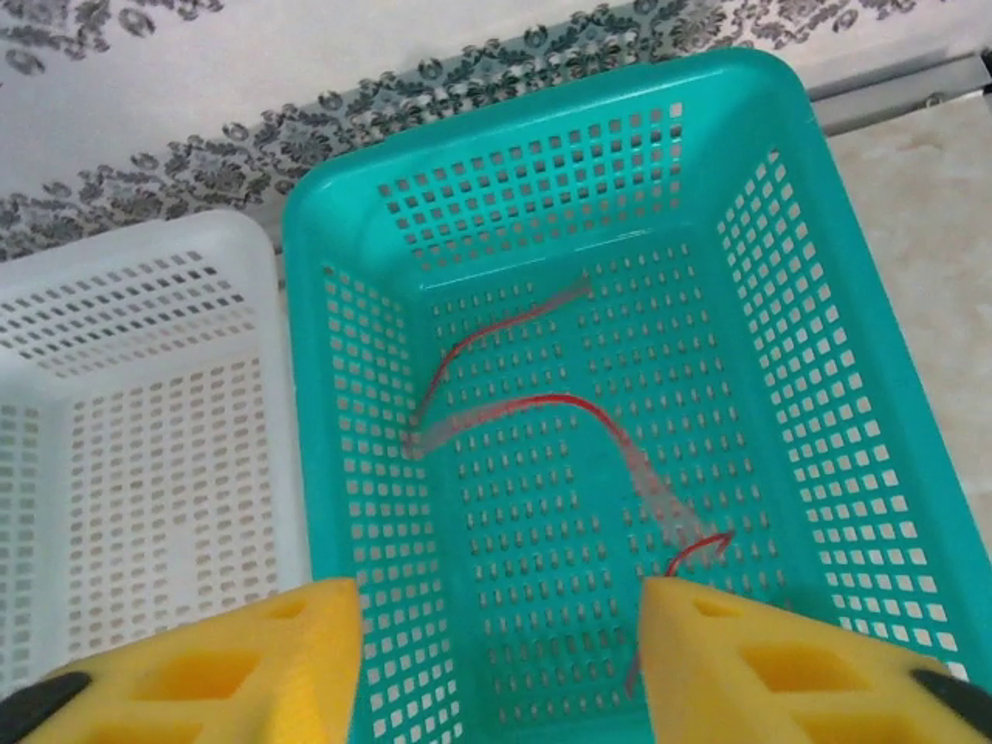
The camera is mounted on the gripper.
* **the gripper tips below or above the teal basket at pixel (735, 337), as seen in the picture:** Below
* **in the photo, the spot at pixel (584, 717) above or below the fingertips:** Below
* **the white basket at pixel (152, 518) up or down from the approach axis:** Down
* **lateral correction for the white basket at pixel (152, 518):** Left
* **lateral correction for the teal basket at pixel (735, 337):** Right
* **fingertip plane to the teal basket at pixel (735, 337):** 25.9 cm
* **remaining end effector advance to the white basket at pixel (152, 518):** 25.0 cm
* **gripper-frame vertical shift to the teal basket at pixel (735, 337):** Down: 5.9 cm
